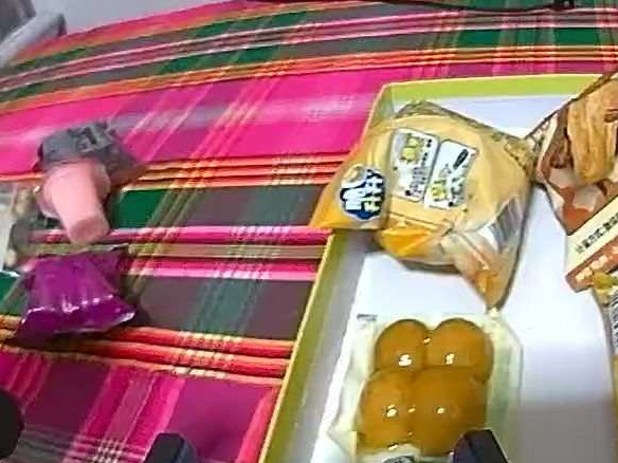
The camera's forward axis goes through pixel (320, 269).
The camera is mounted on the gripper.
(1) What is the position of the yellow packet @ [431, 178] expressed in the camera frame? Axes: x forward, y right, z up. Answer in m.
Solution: (0.260, 0.045, 0.041)
